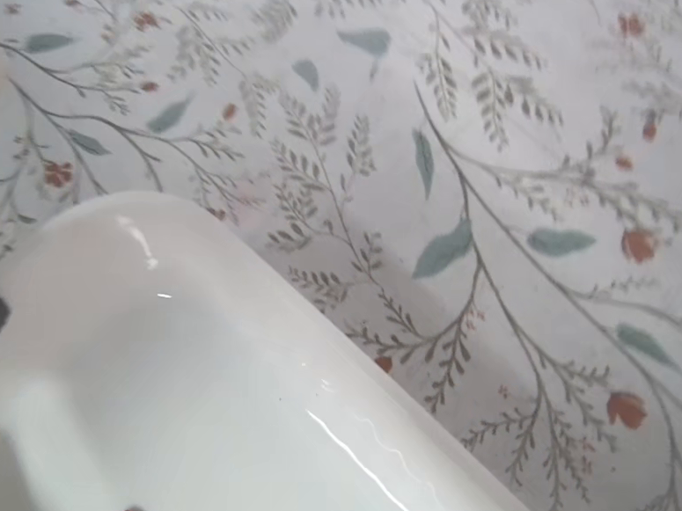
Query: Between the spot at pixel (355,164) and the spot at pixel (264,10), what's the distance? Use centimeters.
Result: Roughly 11.6 cm in a straight line.
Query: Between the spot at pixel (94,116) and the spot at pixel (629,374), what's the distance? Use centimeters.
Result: Roughly 29.5 cm in a straight line.
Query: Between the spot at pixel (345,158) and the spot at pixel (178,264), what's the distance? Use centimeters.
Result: Roughly 10.2 cm in a straight line.
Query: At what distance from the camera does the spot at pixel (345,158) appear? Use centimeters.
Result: The depth is 31.3 cm.
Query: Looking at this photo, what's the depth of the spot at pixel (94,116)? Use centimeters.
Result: I'd say 32.5 cm.
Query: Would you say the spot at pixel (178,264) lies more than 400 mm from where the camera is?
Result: nope
